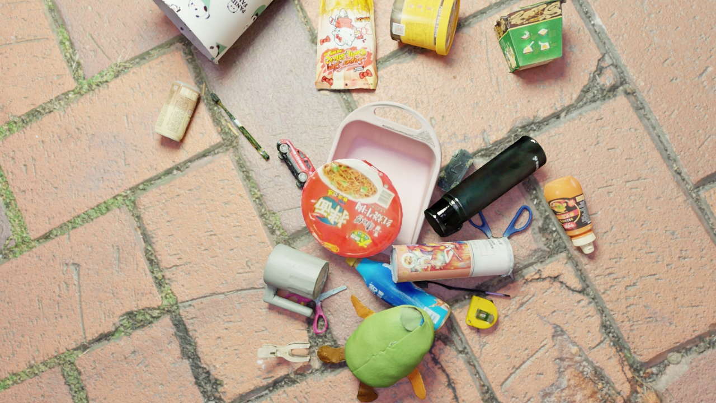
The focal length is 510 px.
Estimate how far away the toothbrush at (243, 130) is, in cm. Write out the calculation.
Edge pixels: (210, 93), (268, 159)
Physical size parallel to the image plane ≈ 18.3 cm
Apparent size = √((268 − 210)² + (159 − 93)²) = 88 px
Distance = focal length × physical size / apparent size = 510 × 18.3 / 88 = 106.1 cm
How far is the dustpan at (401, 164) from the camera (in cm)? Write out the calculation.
Edge pixels: (394, 102), (394, 244)
Physical size parallel to the image plane ≈ 26.7 cm
Apparent size = 244 − 102 = 142 px
Distance = focal length × physical size / apparent size = 510 × 26.7 / 142 = 95.9 cm
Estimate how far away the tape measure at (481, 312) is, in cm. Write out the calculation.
Edge pixels: (487, 299), (478, 328)
Physical size parallel to the image plane ≈ 5.9 cm
Apparent size = √((487 − 478)² + (328 − 299)²) = 30 px
Distance = focal length × physical size / apparent size = 510 × 5.9 / 30 = 100.3 cm
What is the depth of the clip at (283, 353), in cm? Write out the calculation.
Edge pixels: (257, 355), (309, 356)
Physical size parallel to the image plane ≈ 10.3 cm
Apparent size = √((309 − 257)² + (356 − 355)²) = 52 px
Distance = focal length × physical size / apparent size = 510 × 10.3 / 52 = 101.0 cm
